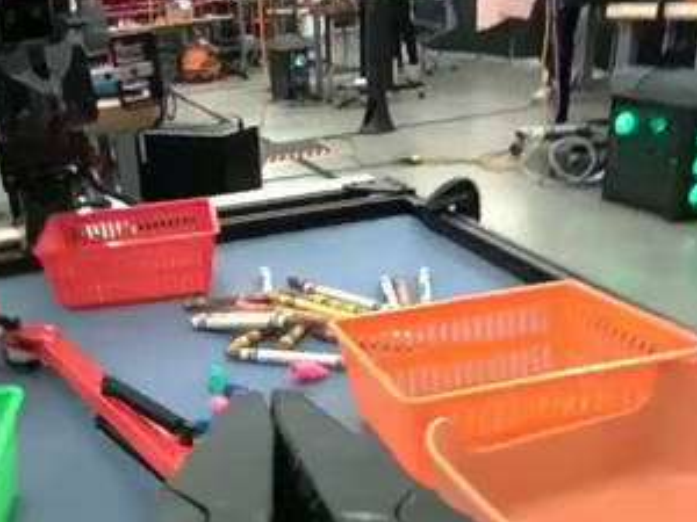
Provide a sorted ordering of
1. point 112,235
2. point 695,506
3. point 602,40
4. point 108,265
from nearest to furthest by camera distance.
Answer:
point 695,506 < point 108,265 < point 112,235 < point 602,40

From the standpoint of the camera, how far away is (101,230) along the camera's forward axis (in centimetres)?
68.9

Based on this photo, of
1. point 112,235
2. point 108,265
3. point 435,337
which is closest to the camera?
point 435,337

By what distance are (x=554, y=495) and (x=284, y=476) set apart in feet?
1.04

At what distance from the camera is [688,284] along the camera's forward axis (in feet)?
8.37

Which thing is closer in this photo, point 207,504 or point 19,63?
point 207,504

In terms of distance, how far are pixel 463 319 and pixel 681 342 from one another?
0.353ft

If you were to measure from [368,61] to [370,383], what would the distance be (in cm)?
397.6

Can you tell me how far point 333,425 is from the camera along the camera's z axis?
92 mm

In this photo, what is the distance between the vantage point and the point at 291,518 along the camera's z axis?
0.08m

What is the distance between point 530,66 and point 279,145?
5.335 ft

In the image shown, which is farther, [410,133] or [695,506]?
[410,133]

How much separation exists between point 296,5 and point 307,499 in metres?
4.50

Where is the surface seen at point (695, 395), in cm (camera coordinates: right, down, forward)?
(15.4, 6.3, 37.9)

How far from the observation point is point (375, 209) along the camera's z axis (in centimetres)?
84.5

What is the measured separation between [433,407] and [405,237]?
447 millimetres

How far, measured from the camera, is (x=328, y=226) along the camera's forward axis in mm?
825

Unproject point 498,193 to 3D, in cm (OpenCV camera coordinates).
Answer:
(61.1, -28.1, 345.2)

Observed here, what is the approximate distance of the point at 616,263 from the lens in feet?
8.87

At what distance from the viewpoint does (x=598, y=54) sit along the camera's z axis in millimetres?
3945

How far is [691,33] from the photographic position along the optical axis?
3391mm

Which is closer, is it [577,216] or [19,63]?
[19,63]

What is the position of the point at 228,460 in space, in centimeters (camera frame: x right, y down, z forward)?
(-1.3, 2.1, 7.9)
